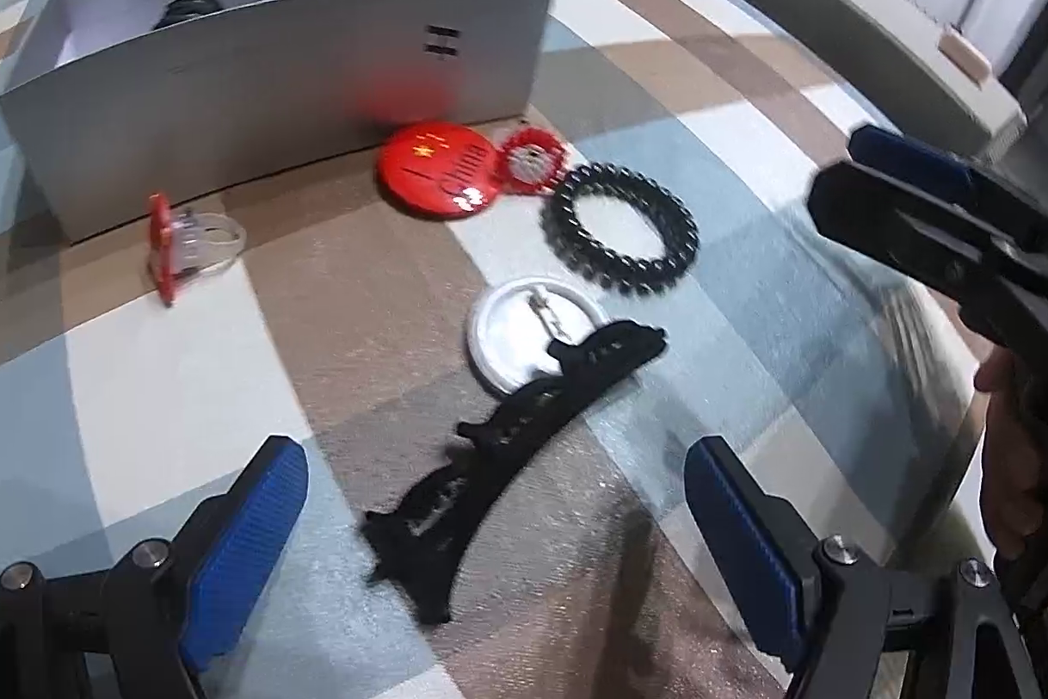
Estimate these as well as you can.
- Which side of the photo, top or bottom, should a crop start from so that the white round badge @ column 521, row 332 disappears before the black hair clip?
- Top.
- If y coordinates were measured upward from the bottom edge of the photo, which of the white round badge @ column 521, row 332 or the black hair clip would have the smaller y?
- The black hair clip.
